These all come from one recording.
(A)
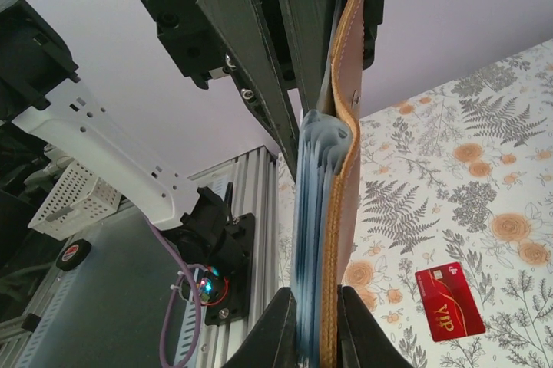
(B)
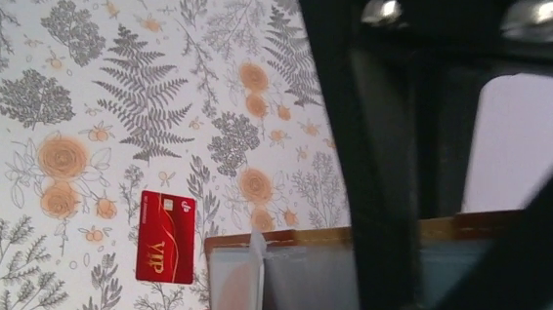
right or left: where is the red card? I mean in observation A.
right

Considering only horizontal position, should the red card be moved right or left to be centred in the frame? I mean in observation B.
right

